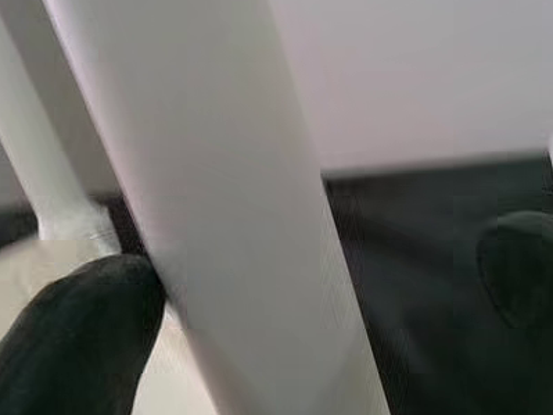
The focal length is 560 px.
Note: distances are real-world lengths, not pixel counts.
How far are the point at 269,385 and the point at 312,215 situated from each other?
0.03m

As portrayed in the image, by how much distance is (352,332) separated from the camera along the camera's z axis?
104 millimetres

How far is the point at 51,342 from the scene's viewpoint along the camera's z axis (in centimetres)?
6.8

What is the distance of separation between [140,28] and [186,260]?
0.04 meters

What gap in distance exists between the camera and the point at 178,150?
87 mm

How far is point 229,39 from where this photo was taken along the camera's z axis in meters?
0.08

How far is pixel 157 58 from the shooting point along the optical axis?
0.268 feet

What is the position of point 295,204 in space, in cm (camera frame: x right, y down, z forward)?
(0.3, 0.0, 9.5)

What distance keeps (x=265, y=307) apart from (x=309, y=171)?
0.03m

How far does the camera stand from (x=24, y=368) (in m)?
0.06

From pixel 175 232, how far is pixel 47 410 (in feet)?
0.12

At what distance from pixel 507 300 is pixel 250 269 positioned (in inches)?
1.72

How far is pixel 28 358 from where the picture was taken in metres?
0.07

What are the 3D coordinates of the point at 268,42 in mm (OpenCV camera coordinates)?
(-1, -26, 90)

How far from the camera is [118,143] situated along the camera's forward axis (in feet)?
0.30

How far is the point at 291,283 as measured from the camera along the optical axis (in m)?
0.09

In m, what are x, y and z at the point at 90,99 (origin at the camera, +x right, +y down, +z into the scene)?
(-0.030, -0.017, 0.089)

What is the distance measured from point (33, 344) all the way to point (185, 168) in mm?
34
